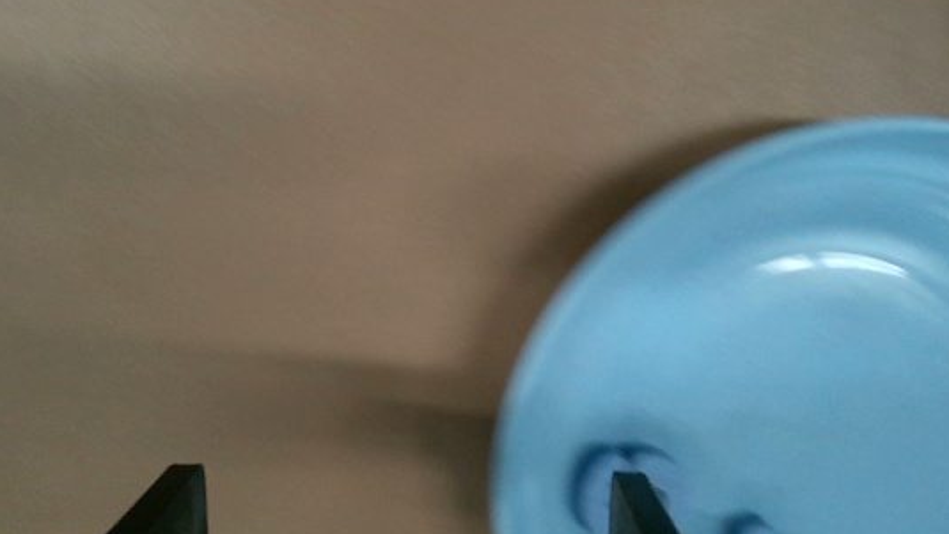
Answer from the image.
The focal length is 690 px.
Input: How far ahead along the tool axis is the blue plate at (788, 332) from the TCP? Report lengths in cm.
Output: 4.1 centimeters.
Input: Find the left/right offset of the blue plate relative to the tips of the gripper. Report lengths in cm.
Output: It's 10.9 centimeters to the right.
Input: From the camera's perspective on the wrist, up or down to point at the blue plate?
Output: Shift up.
